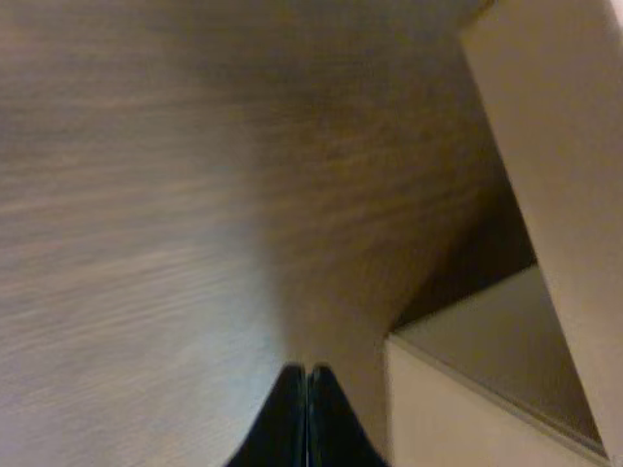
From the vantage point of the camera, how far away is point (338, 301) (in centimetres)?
17.6

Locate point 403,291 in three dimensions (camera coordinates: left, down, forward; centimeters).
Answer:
(-4.3, 2.7, 19.6)

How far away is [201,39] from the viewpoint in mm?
126

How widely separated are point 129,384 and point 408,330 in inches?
4.87

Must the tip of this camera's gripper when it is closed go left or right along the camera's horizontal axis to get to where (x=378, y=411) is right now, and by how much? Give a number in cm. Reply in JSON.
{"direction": "right", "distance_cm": 3.3}

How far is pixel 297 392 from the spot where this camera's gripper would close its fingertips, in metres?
0.018

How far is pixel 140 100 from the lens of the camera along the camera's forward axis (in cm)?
12.1

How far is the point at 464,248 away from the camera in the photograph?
0.215m

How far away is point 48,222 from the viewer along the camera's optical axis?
11.4 centimetres

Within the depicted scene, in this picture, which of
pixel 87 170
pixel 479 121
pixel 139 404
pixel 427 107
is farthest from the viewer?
pixel 479 121

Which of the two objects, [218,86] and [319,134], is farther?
[319,134]

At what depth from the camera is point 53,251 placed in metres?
0.116

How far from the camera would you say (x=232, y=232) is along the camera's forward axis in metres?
0.144

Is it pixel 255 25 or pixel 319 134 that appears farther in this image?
pixel 319 134

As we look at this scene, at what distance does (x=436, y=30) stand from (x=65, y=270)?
0.544 feet

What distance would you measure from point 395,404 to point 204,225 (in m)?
0.129

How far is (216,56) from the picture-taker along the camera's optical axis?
0.130m

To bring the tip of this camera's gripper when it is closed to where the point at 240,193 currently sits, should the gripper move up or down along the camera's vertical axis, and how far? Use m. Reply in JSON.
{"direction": "up", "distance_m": 0.047}

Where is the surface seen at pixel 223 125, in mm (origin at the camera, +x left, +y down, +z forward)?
(28, -35, 135)

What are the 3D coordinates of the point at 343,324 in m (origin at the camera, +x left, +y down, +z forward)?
(-0.014, 0.039, 0.180)

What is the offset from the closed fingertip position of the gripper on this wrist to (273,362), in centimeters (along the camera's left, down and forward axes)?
(1.4, 1.6, 6.9)

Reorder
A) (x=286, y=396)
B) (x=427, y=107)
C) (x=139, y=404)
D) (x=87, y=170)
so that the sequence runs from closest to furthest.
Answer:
1. (x=286, y=396)
2. (x=87, y=170)
3. (x=139, y=404)
4. (x=427, y=107)

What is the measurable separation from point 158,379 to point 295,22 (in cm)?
12.8

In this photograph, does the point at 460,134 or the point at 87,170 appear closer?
the point at 87,170

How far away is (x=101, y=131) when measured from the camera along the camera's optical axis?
0.383ft

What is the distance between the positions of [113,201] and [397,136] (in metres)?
0.113

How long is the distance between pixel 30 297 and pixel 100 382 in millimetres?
34
